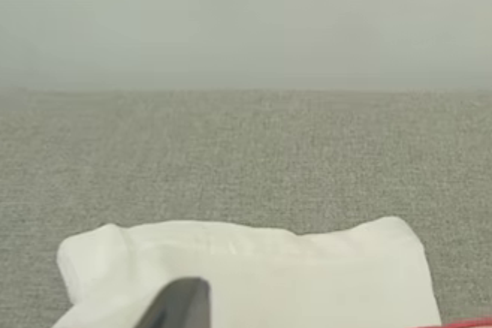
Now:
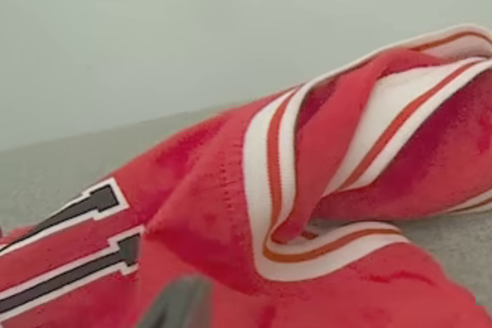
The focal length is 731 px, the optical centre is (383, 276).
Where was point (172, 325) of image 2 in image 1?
on the gripper
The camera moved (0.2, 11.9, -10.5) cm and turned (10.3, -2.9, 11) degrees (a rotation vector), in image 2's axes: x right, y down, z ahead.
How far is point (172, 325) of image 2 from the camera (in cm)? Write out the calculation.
Match in image 1: it moves with the camera, so can't triangulate
Depth ≈ 10.0 cm
